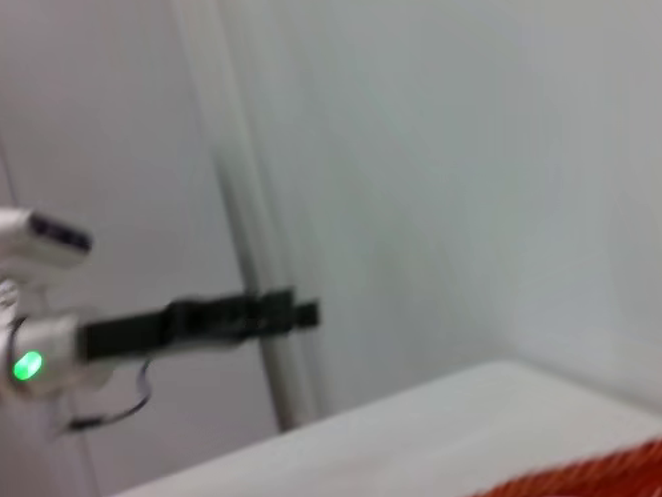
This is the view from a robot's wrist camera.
The depth of pixel 188,392 is 1.48 meters.
From where the picture was taken, pixel 589,291 is about 0.76 meters away.
Pixel 184,16 lies at a distance from pixel 79,461 of about 0.79 meters.
For pixel 184,16 versus pixel 614,49, closer to the camera is pixel 614,49.
Pixel 311,125 has a depth from the camera of 1.23 meters.
